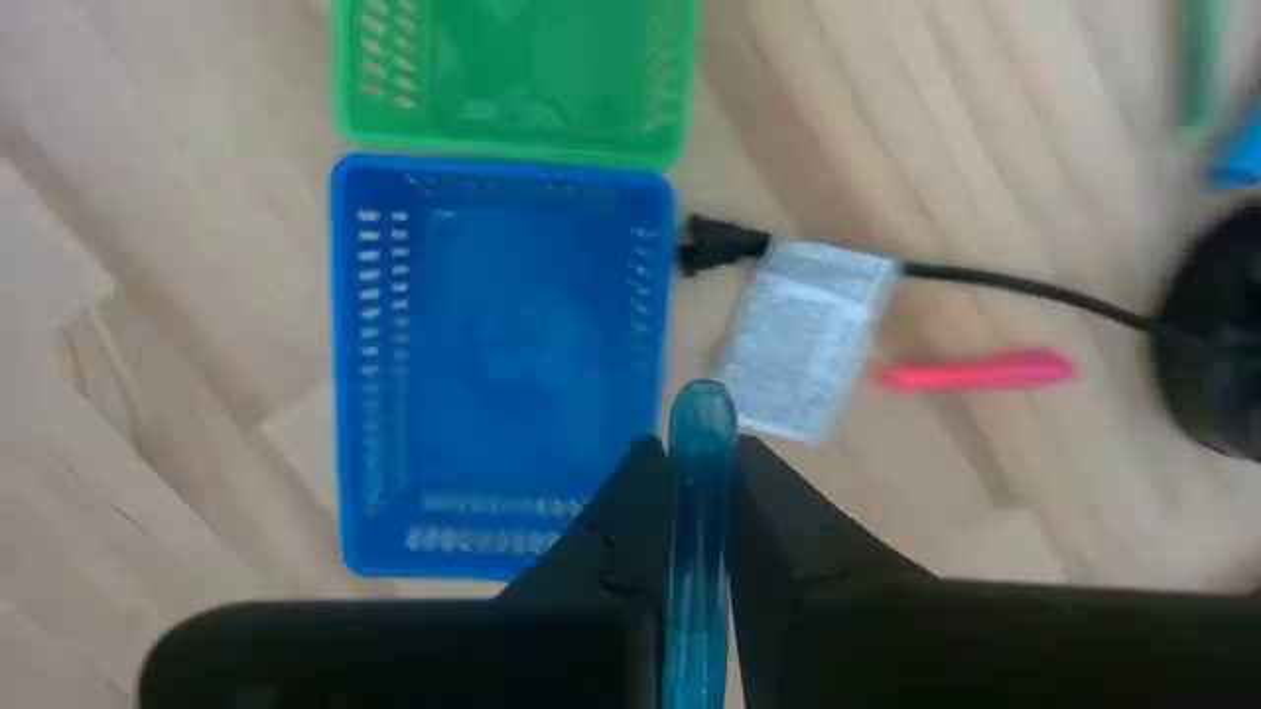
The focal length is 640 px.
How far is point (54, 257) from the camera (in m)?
0.265
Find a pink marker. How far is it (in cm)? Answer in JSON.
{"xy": [974, 369], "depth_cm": 29.0}
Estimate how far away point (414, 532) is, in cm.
26.0
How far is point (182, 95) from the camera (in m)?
0.253
